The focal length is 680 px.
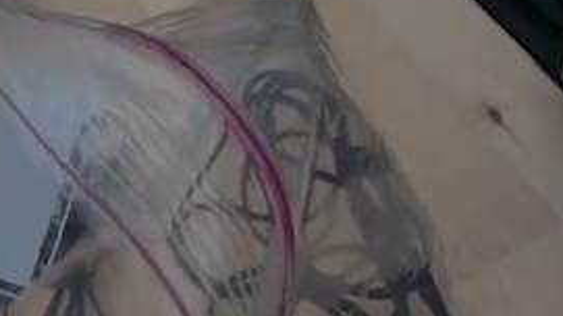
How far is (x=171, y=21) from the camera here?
13.69 inches

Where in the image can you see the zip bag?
(140,265)

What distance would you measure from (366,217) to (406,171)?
0.090 feet

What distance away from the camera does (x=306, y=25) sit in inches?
12.72

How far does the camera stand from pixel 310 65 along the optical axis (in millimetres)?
308

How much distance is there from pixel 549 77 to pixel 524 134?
0.97 inches

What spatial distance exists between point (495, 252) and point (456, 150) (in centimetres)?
4.4

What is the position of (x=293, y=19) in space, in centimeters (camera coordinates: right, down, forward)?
(0.4, -6.3, 32.6)

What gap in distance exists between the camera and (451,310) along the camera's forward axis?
0.251m

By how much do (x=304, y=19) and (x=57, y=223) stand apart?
0.152 m

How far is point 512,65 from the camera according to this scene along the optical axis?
0.937ft

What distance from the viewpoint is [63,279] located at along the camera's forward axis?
306 mm

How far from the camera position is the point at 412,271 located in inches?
10.15

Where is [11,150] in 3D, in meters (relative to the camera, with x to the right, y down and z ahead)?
(-0.145, -0.005, 0.349)

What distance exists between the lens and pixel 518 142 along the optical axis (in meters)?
0.271
